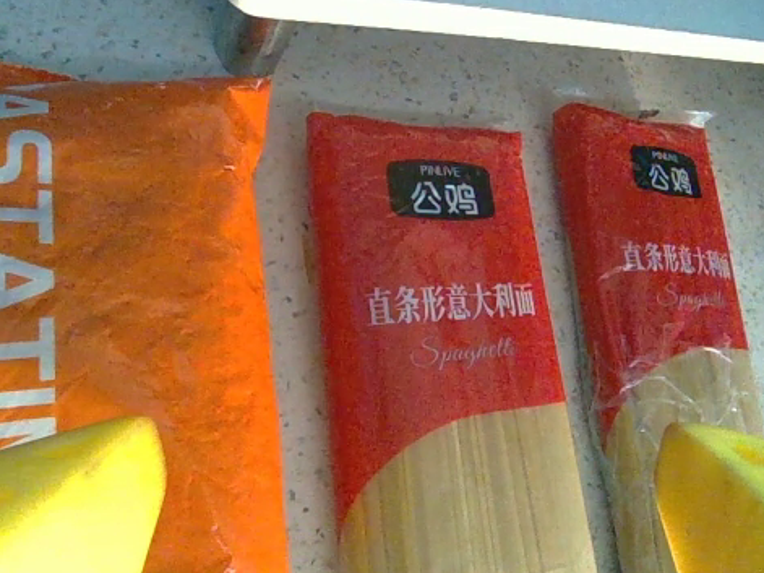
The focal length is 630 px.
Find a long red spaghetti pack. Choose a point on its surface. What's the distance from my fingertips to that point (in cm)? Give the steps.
Where the fingertips would meet: pixel (407, 455), depth ≈ 9.3 cm
Long red spaghetti pack: pixel (461, 516), depth ≈ 18.5 cm
Forward = object depth − fingertip depth = 18.5 − 9.3 = 9.2 cm
Right of the fingertips ≈ 1.7 cm
Down from the fingertips ≈ 5.2 cm
Straight-line distance = √(forward² + right² + down²) = √(9.2² + 1.7² + 5.2²) = 10.7 cm
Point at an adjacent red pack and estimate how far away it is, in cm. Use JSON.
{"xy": [638, 184], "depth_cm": 25.8}
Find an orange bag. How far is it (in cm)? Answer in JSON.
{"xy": [72, 268], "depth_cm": 13.8}
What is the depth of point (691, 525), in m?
0.08
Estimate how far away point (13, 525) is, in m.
0.06
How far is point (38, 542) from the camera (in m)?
0.07
